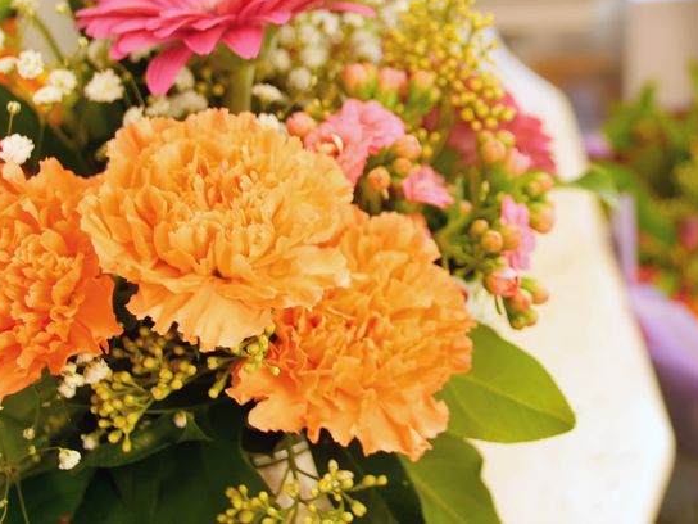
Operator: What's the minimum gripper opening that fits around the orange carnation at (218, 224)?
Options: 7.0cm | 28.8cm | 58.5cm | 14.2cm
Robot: 7.0cm
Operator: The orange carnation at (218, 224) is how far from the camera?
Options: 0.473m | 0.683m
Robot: 0.473m
